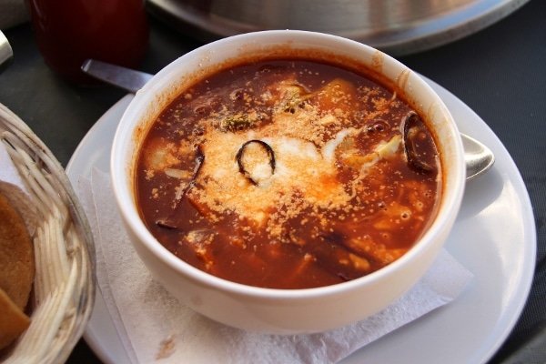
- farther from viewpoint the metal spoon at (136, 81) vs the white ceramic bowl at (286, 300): the metal spoon
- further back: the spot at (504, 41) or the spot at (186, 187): the spot at (504, 41)
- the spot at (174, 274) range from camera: 31.8cm
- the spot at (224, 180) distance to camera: 35.5cm
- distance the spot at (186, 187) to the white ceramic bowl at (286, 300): 7.3cm
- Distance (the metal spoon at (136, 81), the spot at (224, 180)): 10.1cm
